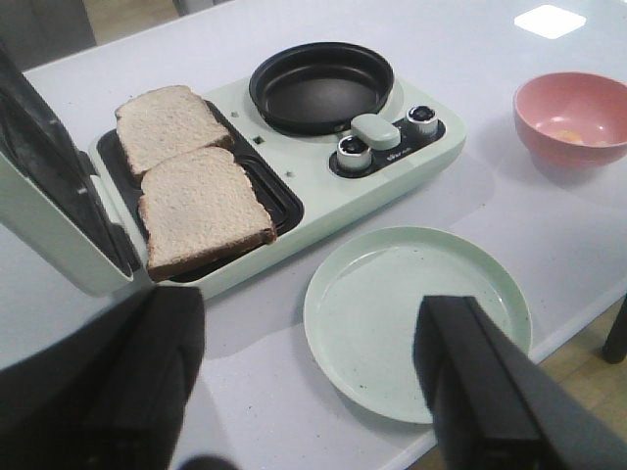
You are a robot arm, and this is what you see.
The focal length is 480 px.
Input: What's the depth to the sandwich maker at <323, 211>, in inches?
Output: The depth is 17.3 inches.
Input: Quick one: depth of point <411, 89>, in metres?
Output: It's roughly 0.558 metres from the lens.
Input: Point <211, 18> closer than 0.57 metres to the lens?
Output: nope
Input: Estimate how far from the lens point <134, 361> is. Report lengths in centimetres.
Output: Depth: 8.6 centimetres.
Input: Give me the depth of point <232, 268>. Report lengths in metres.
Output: Depth: 0.411 metres.
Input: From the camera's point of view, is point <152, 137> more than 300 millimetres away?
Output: yep
